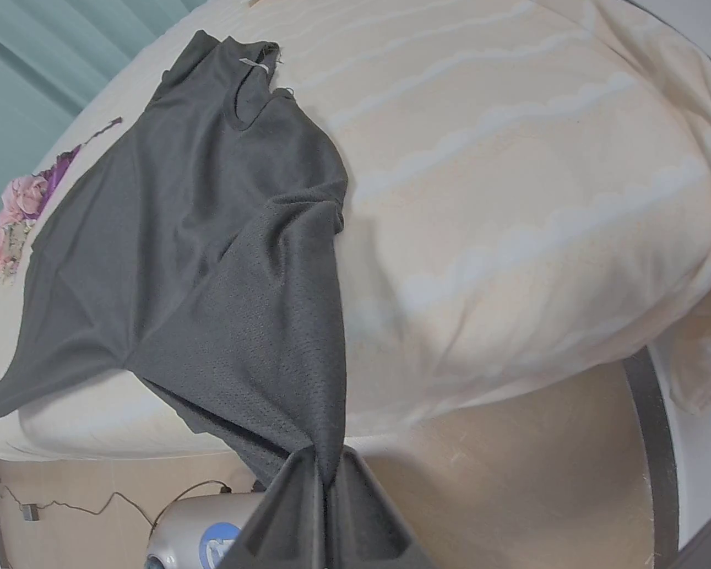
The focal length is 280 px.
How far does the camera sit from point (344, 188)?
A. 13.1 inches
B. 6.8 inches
B.
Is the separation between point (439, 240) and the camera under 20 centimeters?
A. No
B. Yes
B.
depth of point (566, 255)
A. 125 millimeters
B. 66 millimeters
A.
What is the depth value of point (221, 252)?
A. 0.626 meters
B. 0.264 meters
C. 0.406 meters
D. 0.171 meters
D.
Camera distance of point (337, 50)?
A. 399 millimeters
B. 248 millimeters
B.
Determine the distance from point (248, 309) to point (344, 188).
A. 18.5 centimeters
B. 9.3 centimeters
B.
